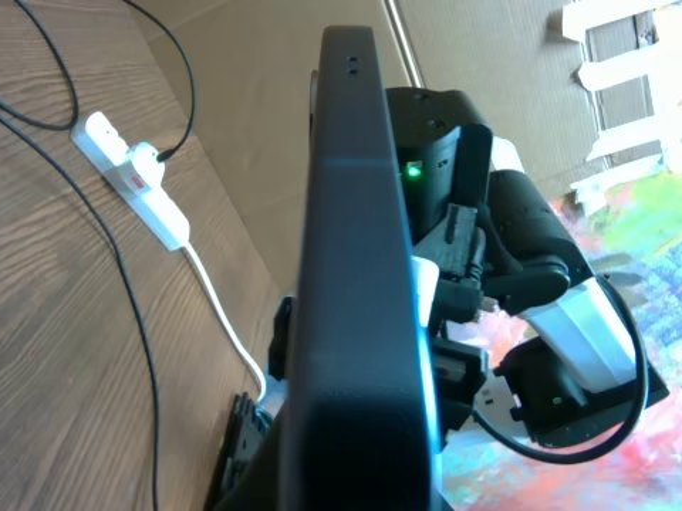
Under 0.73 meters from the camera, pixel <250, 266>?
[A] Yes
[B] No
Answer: [B]
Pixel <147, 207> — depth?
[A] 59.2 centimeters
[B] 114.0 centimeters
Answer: [A]
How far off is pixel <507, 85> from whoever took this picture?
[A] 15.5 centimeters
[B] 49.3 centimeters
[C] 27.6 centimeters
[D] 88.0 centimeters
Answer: [D]
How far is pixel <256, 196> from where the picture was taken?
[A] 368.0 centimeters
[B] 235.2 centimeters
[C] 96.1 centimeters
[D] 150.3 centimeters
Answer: [C]
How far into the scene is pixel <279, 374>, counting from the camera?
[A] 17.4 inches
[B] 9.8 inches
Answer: [B]
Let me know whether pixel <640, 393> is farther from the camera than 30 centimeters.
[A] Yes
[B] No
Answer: [A]
